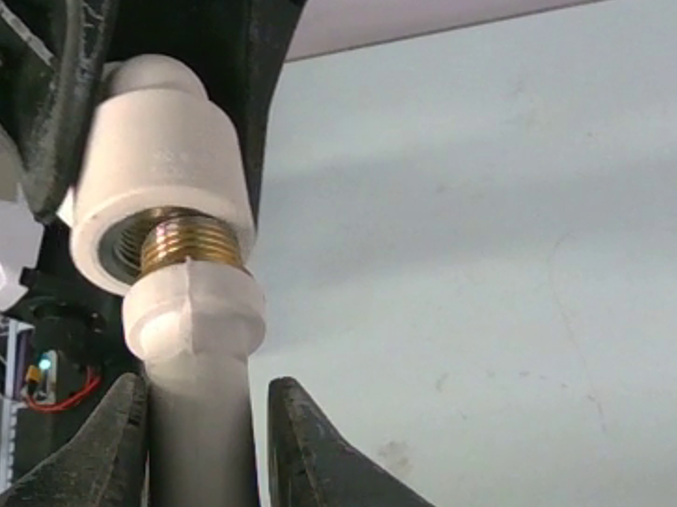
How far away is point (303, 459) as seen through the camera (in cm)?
10.1

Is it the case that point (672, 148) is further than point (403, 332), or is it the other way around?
point (672, 148)

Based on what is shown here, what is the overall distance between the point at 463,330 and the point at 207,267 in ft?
1.664

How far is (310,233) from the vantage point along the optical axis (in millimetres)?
689

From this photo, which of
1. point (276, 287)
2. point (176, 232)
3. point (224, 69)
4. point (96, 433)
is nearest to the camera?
point (96, 433)

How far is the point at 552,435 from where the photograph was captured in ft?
1.933

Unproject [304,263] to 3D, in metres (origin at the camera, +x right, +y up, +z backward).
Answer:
(-0.030, -0.009, -0.676)

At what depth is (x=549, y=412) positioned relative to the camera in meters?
0.597

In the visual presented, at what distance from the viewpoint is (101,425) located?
11.1 cm

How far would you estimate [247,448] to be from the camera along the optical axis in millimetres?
130

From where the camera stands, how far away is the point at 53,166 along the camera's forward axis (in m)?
0.156

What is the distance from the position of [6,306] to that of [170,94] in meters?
0.405

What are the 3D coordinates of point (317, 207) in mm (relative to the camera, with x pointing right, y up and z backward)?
(-20, 39, -701)

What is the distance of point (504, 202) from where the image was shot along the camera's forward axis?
687 millimetres

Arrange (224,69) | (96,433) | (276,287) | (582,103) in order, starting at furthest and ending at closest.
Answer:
(582,103) → (276,287) → (224,69) → (96,433)

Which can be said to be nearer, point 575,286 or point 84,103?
point 84,103

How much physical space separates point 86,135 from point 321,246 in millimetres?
521

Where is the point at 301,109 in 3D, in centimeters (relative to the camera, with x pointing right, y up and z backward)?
(-3.8, 13.3, -75.6)

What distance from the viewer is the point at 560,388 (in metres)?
0.605

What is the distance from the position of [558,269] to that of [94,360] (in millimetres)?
368

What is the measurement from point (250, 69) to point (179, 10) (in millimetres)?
41

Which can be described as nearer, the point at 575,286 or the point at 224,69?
the point at 224,69

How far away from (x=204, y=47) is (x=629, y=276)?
19.83 inches
